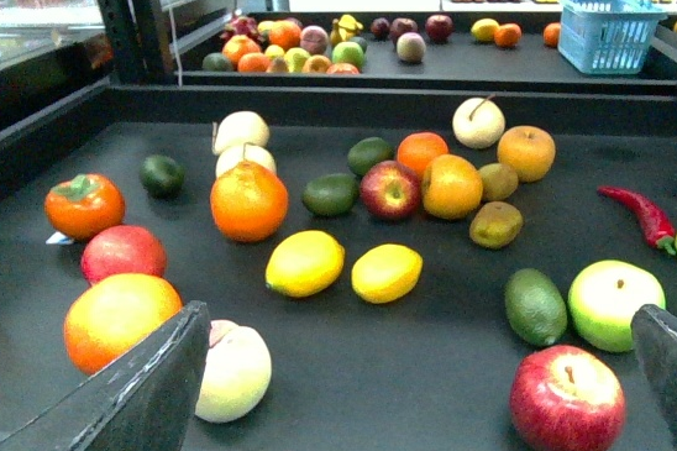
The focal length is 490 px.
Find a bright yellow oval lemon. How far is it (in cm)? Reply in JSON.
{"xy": [304, 262], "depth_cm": 53.2}
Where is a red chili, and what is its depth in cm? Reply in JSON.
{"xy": [641, 216], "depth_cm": 67.2}
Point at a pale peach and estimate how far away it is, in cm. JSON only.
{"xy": [235, 371], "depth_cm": 39.0}
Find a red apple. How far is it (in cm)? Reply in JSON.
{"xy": [567, 402], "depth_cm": 34.9}
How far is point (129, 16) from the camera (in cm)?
107.9
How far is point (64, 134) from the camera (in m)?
0.88
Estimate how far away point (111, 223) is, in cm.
63.9
